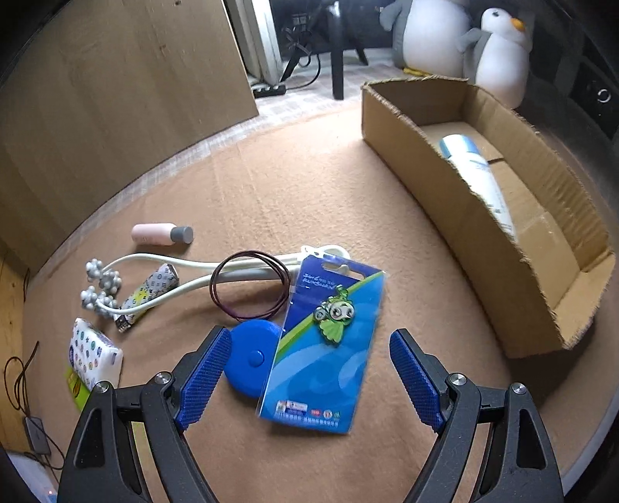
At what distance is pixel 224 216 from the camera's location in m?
0.203

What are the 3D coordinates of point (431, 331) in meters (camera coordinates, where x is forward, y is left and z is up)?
(0.144, -0.082, -0.045)

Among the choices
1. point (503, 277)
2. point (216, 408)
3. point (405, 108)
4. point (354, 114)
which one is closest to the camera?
point (503, 277)

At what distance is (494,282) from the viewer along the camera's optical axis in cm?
12.1

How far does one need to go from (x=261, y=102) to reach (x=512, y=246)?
0.362 meters

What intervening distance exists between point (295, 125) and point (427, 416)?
0.970 feet

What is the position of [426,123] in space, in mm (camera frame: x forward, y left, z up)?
(224, -139, 168)

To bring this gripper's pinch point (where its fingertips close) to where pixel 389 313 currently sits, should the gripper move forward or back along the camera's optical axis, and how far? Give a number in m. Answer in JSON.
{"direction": "forward", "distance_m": 0.022}

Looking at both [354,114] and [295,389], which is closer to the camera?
[295,389]

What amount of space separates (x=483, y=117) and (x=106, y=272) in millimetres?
456

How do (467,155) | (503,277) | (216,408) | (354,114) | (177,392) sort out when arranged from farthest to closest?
(354,114), (467,155), (216,408), (503,277), (177,392)

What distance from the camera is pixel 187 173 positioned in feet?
0.786

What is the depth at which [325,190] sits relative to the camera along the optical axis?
20.1 cm

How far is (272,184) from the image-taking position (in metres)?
0.212

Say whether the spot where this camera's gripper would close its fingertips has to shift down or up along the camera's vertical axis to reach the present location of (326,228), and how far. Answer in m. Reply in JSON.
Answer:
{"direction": "up", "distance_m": 0.063}

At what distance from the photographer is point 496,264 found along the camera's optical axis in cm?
11.5

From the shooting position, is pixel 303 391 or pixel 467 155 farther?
pixel 467 155

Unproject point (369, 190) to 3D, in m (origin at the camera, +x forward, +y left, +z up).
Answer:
(0.197, -0.051, 0.064)

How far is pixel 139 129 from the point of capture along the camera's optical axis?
21.5cm

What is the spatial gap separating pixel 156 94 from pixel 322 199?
0.839ft

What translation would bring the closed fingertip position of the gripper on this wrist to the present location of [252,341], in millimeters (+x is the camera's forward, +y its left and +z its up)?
(10, 36, -14)

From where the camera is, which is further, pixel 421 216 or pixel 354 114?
pixel 354 114

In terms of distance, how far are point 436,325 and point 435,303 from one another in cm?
1.7

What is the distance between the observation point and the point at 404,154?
0.168 metres

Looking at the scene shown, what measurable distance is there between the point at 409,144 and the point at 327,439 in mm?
215

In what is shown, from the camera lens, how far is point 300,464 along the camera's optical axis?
115mm

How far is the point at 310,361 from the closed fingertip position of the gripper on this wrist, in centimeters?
2.2
